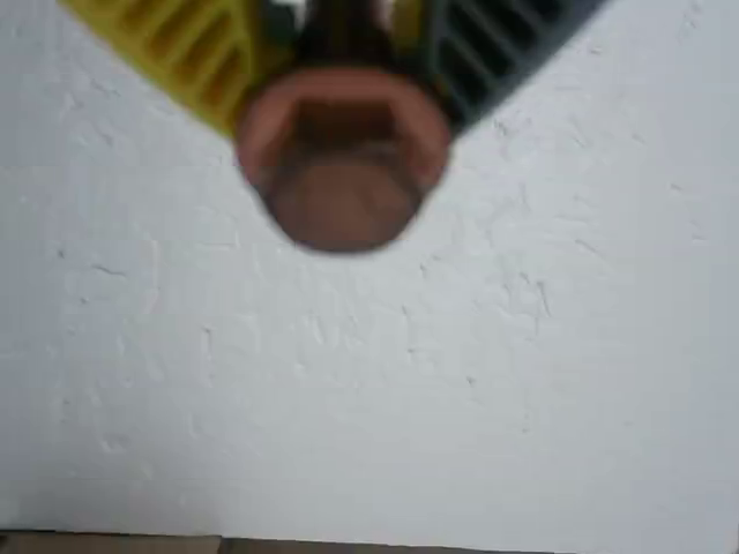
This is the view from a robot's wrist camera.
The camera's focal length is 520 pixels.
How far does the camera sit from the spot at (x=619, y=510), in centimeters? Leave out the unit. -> 28.9
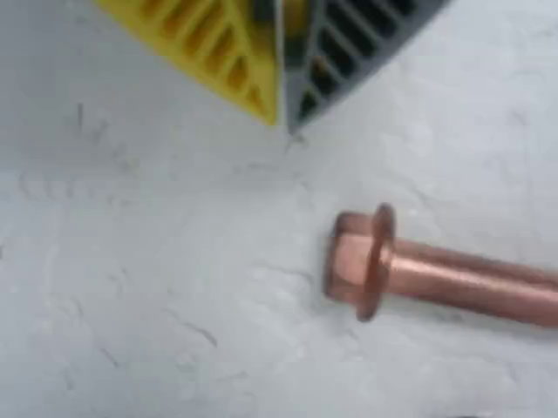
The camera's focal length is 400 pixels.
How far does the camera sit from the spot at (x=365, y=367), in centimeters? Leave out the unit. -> 15.0
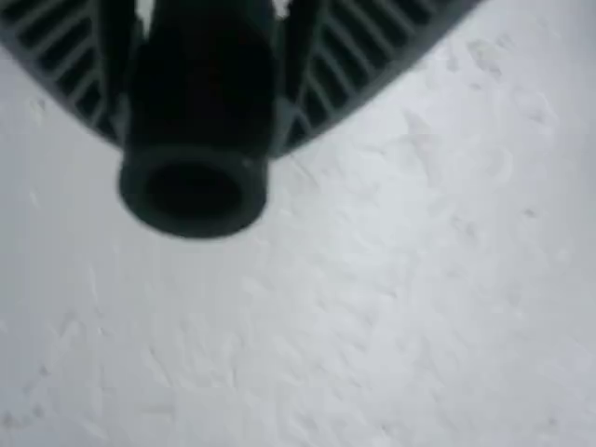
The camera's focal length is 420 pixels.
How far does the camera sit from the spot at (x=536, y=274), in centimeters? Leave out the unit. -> 24.3
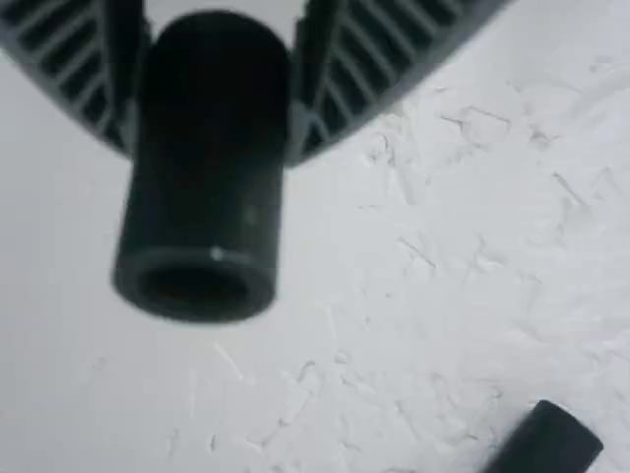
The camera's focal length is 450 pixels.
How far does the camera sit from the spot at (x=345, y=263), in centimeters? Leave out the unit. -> 23.7
